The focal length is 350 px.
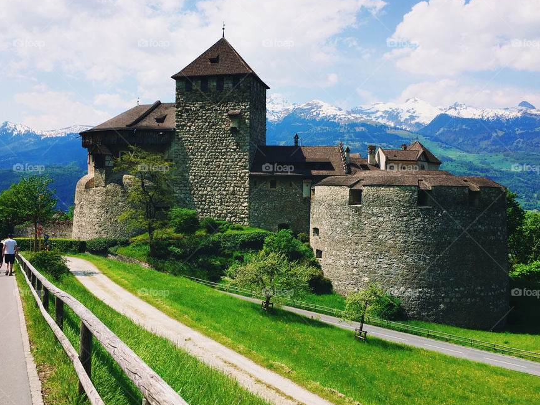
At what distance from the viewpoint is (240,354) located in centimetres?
1380

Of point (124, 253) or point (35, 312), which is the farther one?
point (124, 253)

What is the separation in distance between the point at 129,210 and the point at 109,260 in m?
5.85

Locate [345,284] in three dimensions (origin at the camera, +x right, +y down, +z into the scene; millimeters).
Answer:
(6620, 7201, 31178)

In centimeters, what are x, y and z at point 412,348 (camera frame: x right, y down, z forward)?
(922, 944, 2293)

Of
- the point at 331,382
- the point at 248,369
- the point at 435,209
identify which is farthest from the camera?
the point at 435,209

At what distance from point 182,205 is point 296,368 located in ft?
89.3

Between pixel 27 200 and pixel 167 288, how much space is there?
1348 cm

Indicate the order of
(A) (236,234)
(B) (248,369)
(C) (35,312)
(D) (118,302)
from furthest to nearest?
(A) (236,234), (D) (118,302), (B) (248,369), (C) (35,312)

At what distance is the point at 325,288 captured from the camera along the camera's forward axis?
32.3 meters

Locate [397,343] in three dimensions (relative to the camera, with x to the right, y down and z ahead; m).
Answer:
(8.46, 9.40, 23.61)

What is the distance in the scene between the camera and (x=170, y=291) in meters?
22.2

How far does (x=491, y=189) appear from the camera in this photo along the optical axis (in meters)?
29.3

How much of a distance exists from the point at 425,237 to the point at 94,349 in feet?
88.2

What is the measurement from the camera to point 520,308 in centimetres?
3267

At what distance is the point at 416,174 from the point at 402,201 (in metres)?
2.70

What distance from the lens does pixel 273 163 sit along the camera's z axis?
3777 cm

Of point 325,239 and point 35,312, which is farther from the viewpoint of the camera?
point 325,239

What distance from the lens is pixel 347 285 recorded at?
3098cm

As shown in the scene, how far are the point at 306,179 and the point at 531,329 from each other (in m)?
23.4

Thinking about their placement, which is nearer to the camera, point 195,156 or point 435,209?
point 435,209

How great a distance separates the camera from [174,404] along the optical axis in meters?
3.39

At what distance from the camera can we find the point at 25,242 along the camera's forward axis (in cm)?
3716
